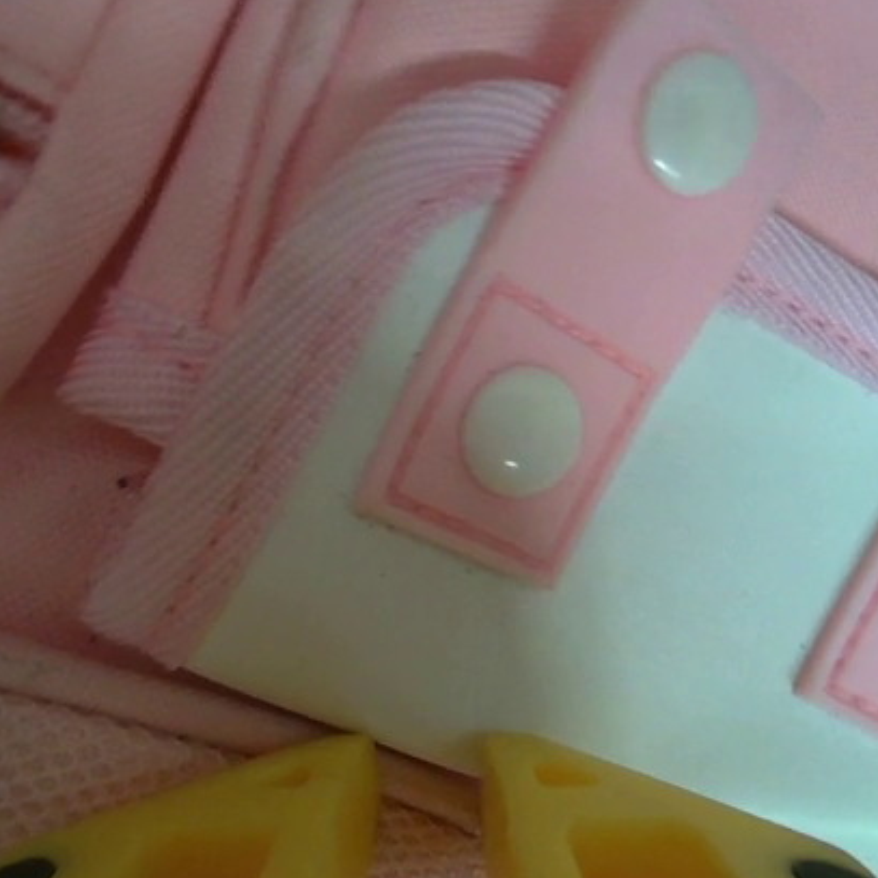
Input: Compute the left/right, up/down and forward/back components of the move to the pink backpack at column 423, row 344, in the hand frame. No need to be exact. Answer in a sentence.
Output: Shift 0 cm to the right, 4 cm up and 1 cm forward.
